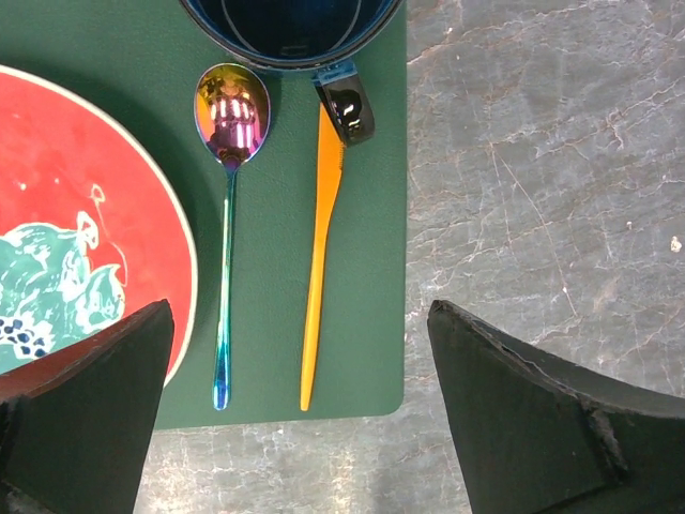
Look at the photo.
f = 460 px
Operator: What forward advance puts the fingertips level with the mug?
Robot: About 15.9cm along the axis.
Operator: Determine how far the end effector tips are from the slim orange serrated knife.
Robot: About 13.2cm from the slim orange serrated knife.
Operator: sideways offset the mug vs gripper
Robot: 1.1cm left or so.
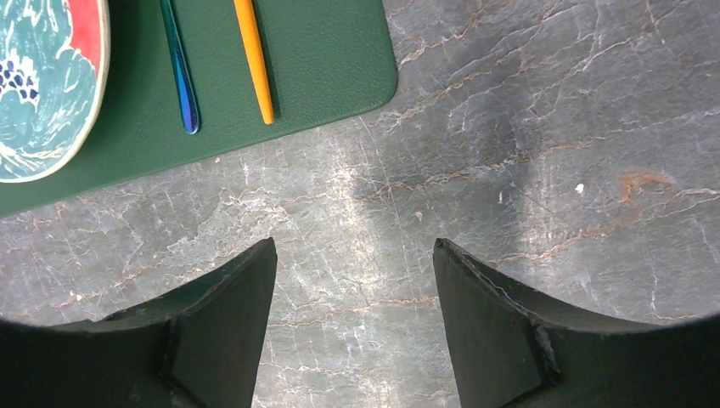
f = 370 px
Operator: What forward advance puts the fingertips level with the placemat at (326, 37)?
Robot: About 9.3cm along the axis.
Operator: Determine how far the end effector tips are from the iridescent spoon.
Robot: About 13.9cm from the iridescent spoon.
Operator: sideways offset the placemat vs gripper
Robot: 1.4cm left or so.
